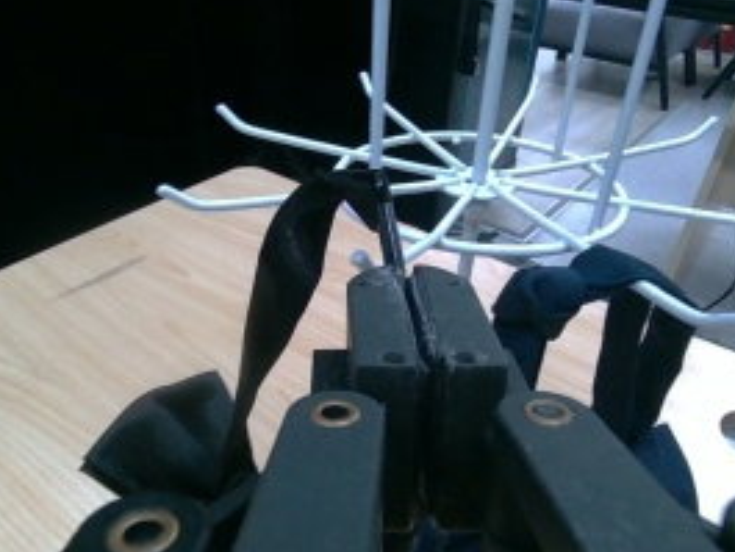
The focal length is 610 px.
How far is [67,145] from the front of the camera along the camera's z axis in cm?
101.9

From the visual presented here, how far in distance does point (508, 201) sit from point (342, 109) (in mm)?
1321

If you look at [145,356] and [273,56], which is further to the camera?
[273,56]

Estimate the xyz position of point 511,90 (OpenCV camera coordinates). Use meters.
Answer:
(0.458, -0.591, 1.936)

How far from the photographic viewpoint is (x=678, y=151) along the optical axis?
8.103 ft

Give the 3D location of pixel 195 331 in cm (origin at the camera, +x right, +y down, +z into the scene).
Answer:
(-12.8, 4.1, 44.7)

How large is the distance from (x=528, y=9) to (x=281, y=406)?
1543 millimetres

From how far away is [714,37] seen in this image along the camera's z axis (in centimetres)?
354.6

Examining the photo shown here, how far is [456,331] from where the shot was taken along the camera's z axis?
8.7cm

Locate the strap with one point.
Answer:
(289, 270)

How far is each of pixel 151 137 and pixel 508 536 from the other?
1.201m

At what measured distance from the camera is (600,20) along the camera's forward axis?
105.98 inches

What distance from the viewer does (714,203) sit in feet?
4.578

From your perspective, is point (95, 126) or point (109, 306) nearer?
point (109, 306)

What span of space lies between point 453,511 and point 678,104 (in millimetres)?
3339

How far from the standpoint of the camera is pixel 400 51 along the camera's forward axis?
1408 millimetres

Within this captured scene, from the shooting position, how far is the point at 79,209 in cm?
107.3

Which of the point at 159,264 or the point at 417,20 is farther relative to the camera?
the point at 417,20
